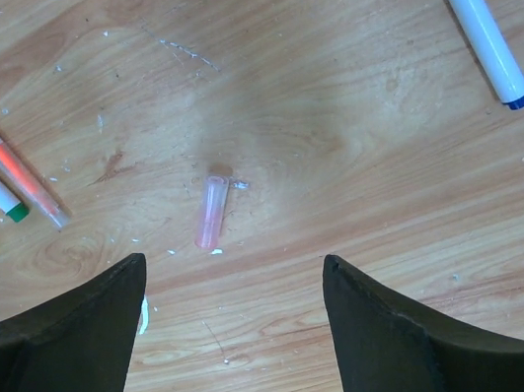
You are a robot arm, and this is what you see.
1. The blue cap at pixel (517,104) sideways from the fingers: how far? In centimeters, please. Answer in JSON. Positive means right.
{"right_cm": 11.8}
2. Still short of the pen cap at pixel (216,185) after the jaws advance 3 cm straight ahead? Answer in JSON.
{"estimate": true}
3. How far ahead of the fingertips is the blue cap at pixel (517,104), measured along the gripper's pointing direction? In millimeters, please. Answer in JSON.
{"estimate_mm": 50}
